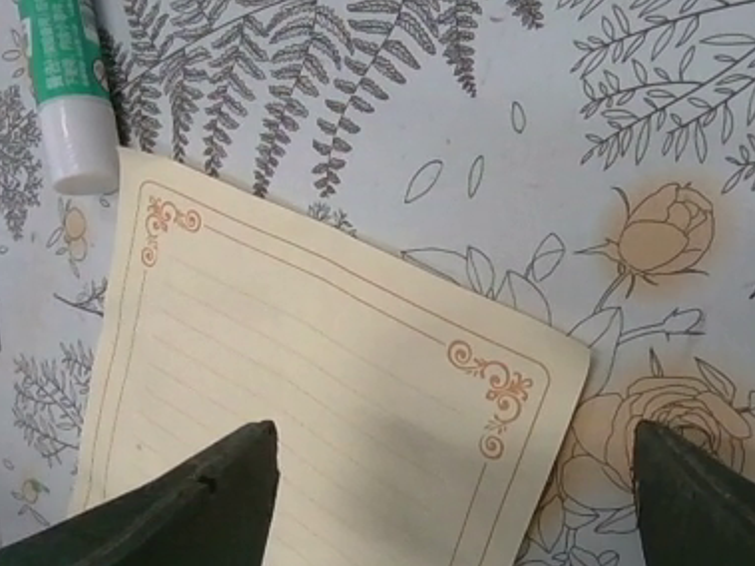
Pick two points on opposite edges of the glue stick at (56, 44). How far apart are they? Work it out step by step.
Physical span ≈ 1.9 cm
Endpoints: (26, 50), (99, 36)
Span in the image = sqrt((99 - 26)^2 + (50 - 36)^2) = 74 px
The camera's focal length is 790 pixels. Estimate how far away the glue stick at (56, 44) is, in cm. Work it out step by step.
Depth = focal length * physical span / span in the image = 790 * 1.9 / 74 = 20.3 cm
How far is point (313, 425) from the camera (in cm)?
19.6
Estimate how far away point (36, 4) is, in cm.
21.3
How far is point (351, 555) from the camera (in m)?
0.192
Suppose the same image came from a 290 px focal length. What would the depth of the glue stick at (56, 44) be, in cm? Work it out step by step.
Depth = focal length * physical span / span in the image = 290 * 1.9 / 74 = 7.4 cm
